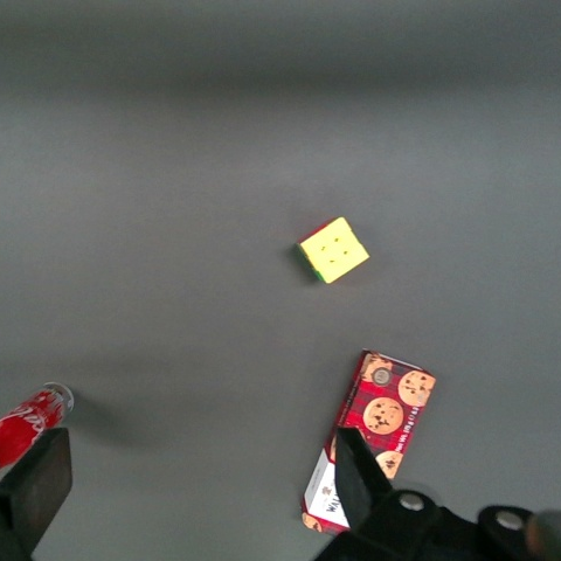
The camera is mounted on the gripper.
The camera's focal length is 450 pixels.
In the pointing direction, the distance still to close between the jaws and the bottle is 36.1 cm.
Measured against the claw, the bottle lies left.
